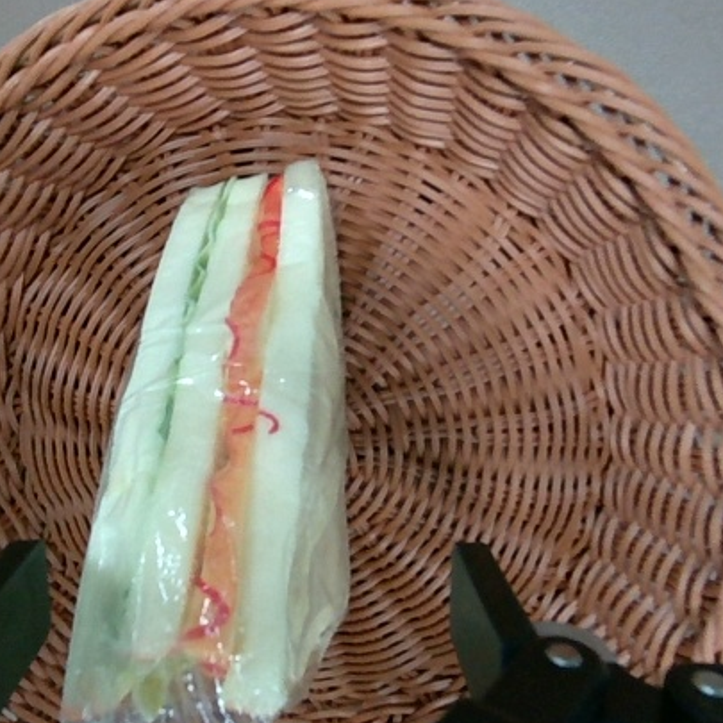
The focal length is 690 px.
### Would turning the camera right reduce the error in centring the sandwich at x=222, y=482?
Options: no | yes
no

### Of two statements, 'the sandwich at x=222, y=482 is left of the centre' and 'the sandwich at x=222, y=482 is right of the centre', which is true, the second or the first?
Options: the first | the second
the first

